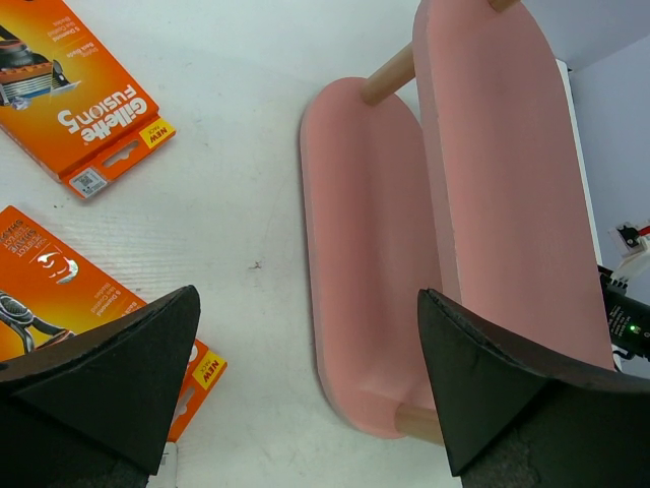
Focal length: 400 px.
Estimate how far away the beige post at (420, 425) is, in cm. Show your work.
Real size ≈ 2.7 cm
Edge pixels: (417, 437), (425, 409)
Size in pixels = √((425 - 417)² + (437 - 409)²) = 29 px
Depth = focal length · real size / size in pixels = 400 · 2.7 / 29 = 37.2 cm
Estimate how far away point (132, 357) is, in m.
0.097
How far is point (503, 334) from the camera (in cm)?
9.8
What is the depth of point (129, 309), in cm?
29.9
